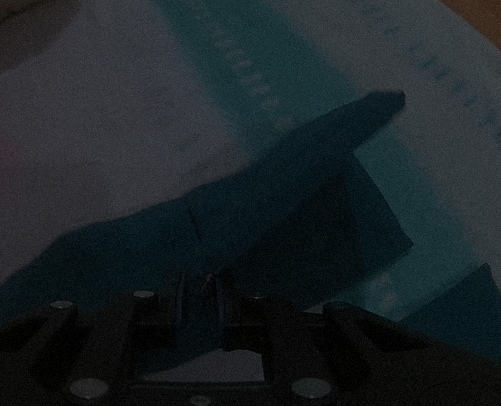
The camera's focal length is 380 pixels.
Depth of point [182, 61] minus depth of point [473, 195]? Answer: That's about 91 mm.
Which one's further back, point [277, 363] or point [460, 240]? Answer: Point [460, 240] is further.
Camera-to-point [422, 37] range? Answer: About 313 mm from the camera.
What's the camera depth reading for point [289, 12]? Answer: Estimated at 343 mm.
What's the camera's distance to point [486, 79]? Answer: It's 282 mm away.
